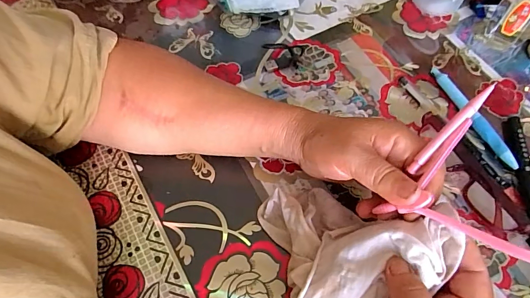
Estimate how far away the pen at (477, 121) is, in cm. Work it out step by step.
Edges: (433, 67), (516, 169)
Real size across the view: about 13.2 cm
Apparent size = sqrt((516 - 433)^2 + (169 - 67)^2) = 132 px
Focal length: about 350 px
Depth = focal length * real size / apparent size = 350 * 13.2 / 132 = 35.0 cm
